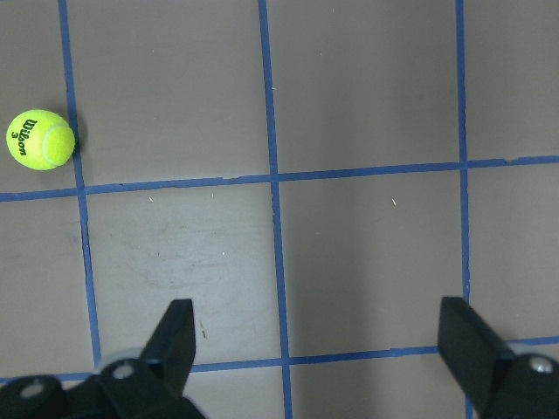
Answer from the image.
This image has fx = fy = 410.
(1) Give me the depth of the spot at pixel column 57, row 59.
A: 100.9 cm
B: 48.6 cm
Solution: B
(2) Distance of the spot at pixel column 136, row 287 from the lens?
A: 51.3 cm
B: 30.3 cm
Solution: A
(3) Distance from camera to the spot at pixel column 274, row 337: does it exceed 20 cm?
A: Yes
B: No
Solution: A
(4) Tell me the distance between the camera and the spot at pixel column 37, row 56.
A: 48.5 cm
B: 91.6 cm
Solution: A
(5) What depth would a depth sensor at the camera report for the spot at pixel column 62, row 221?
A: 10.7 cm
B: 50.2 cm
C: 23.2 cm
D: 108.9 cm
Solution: B
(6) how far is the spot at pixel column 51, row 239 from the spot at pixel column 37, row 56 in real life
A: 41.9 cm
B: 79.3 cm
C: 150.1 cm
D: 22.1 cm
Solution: D
